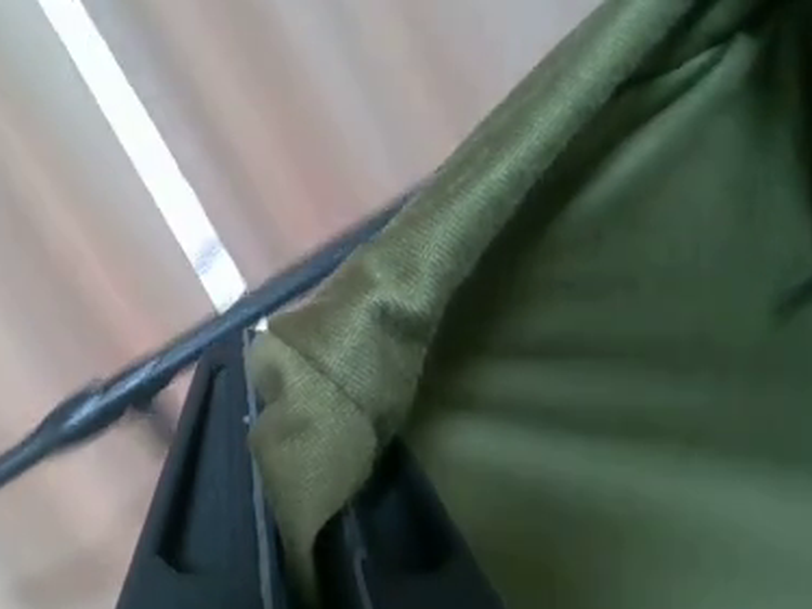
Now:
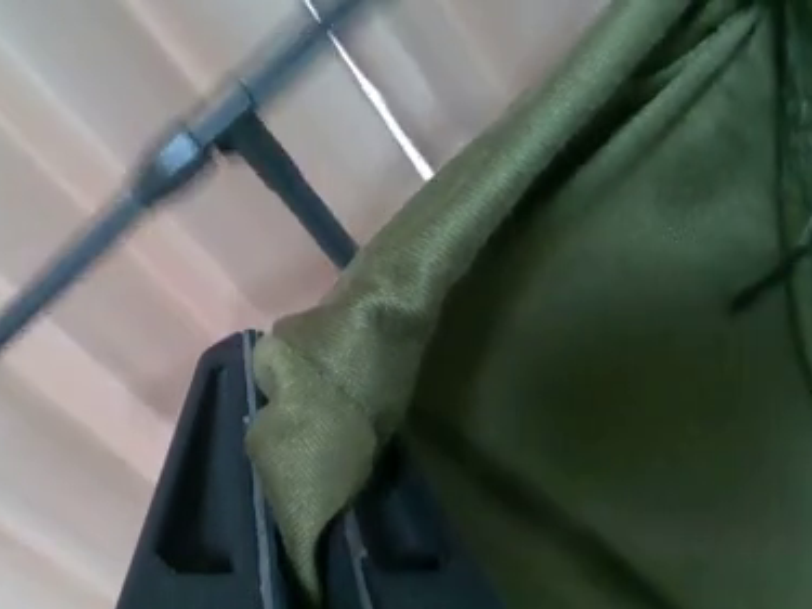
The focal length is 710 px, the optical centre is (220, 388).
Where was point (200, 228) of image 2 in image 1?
[96, 446]
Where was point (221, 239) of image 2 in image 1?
[115, 458]
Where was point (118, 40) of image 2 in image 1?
[48, 278]
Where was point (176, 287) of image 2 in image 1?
[65, 493]
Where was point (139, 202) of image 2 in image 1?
[44, 448]
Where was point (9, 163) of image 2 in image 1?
out of view
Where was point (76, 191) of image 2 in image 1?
out of view
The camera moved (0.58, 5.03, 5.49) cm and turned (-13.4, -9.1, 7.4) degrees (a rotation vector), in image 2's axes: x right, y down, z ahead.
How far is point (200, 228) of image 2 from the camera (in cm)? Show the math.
Same point in image 1: (96, 446)
Lens distortion: small
Without the rotation = (96, 446) rotated by (13.4, 9.1, -7.4) degrees = (207, 288)
Disparity in y = 288 − 228 = 60 px
Pixels from centre = 288 − 388 = -100 px
Depth = (focal length × move down − pixels from centre × move ahead) ÷ disparity = (710 × 5.03 − (-100) × 5.49) ÷ 60 = (3571.3 − (-549)) ÷ 60 = 4120.3 ÷ 60 = 68.7 cm
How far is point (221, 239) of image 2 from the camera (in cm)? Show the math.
Same point in image 1: (115, 458)
Lens distortion: small
Without the rotation = (115, 458) rotated by (13.4, 9.1, -7.4) degrees = (228, 297)
Disparity in y = 297 − 239 = 58 px
Pixels from centre = 297 − 388 = -91 px
Depth = (focal length × move down − pixels from centre × move ahead) ÷ disparity = (710 × 5.03 − (-91) × 5.49) ÷ 58 = (3571.3 − (-499.59)) ÷ 58 = 4070.89 ÷ 58 = 70.2 cm
